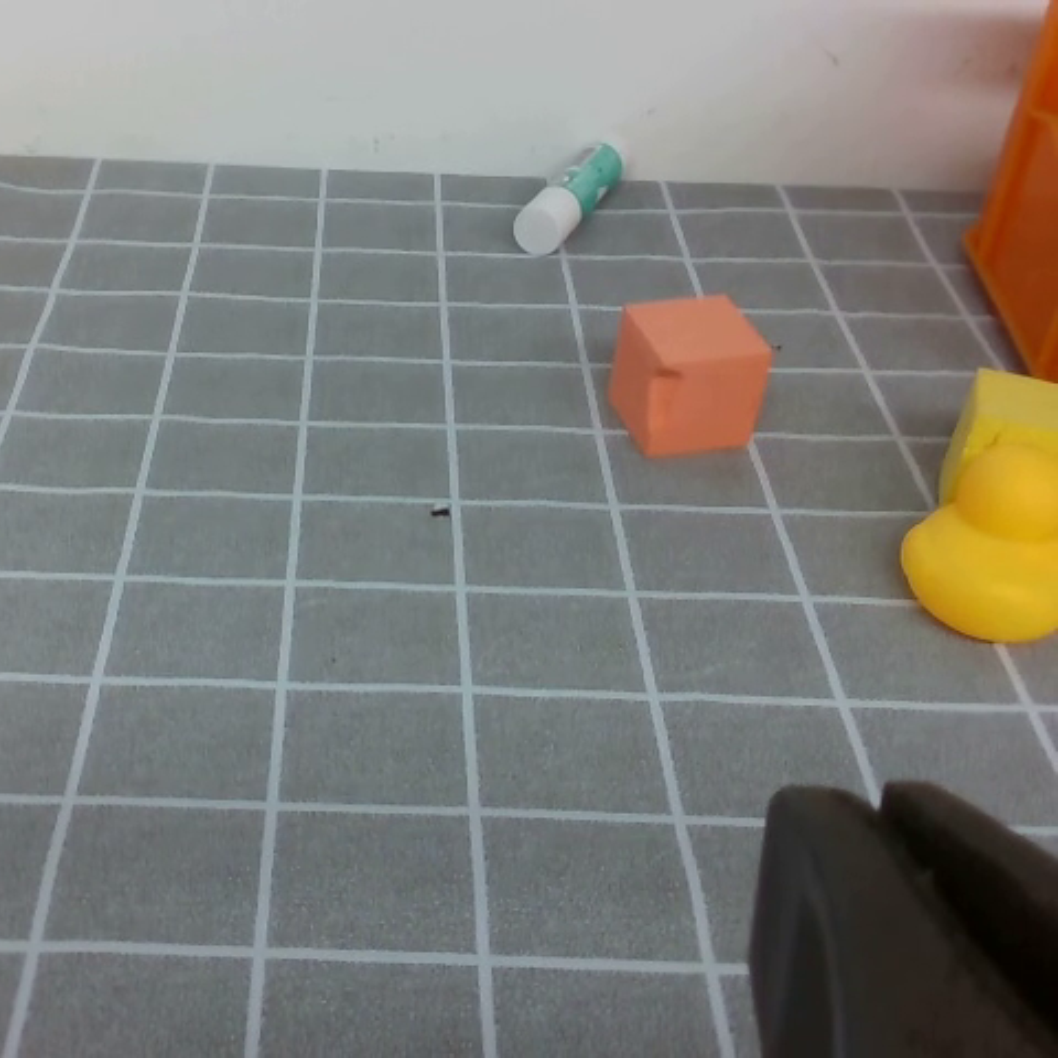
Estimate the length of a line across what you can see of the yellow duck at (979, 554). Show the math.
True size ≈ 5.3 cm
Edges: (979, 455), (979, 638)
Size in pixels = 638 - 455 = 183 px
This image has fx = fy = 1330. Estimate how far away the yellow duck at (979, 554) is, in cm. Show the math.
Distance from the camera = focal length * true size / size in pixels = 1330 * 5.3 / 183 = 38.5 cm
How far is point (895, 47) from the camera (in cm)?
57.5
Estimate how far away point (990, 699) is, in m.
0.366
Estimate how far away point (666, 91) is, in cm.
59.1
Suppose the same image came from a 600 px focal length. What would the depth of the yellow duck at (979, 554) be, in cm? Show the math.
Distance from the camera = focal length * true size / size in pixels = 600 * 5.3 / 183 = 17.4 cm
